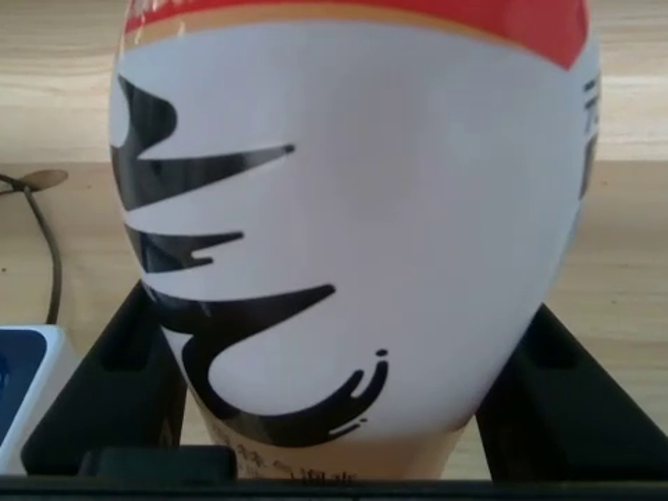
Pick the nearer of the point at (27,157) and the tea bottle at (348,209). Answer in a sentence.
That would be the tea bottle at (348,209).
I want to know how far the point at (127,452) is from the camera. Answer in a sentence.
That's 6.2 centimeters.
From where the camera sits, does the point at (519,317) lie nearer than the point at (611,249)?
yes
